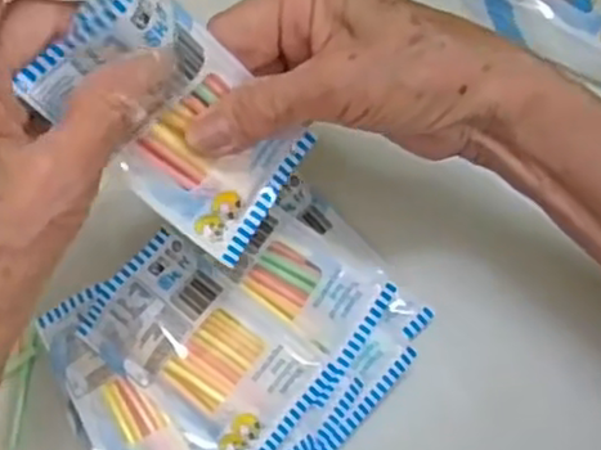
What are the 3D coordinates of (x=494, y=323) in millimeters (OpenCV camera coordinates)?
(93, 47, 400)

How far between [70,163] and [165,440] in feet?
0.520

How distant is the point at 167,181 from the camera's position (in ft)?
1.064

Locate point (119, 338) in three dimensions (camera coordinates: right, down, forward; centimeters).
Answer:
(-8.0, 5.2, 38.7)

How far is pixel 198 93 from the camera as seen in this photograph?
0.318m

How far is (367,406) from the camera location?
0.379m

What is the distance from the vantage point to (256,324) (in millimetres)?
381

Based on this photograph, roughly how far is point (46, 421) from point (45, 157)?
0.624 feet

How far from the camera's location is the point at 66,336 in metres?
0.395

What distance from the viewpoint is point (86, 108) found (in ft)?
0.915

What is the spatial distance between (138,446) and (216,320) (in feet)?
0.216

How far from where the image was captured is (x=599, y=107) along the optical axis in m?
0.305

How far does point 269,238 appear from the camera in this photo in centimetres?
39.1

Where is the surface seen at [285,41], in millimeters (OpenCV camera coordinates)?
(-5, -66, 319)

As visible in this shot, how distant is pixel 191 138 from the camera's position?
0.317m

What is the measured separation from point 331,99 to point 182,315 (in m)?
0.133

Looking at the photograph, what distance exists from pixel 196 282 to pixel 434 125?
0.138 m
